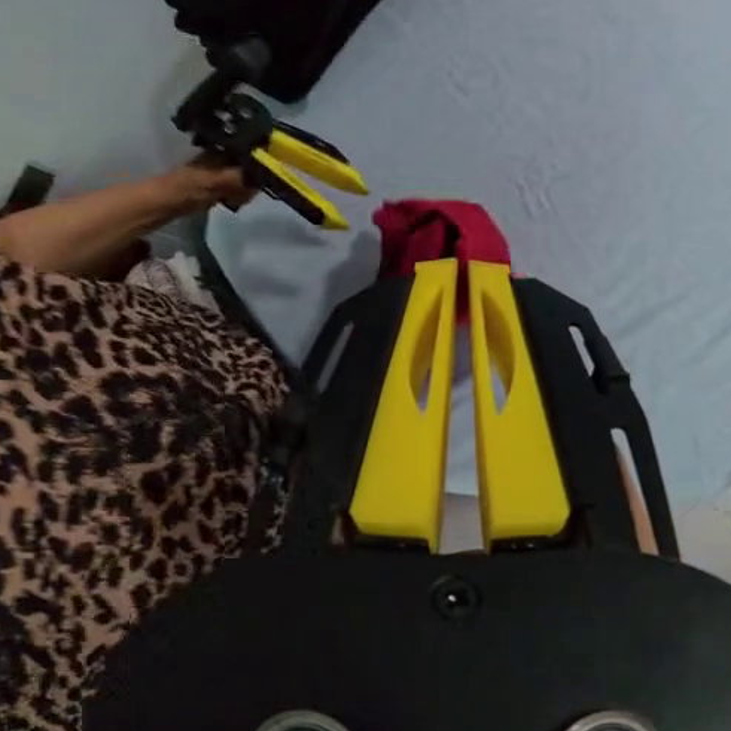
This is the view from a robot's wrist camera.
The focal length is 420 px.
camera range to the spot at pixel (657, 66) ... 16.4 inches
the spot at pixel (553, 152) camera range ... 19.9 inches
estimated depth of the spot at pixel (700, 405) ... 17.9 inches
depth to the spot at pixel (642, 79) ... 16.9 inches
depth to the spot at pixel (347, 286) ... 25.6 inches
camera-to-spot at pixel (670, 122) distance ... 16.6 inches
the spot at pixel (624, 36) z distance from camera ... 16.9 inches
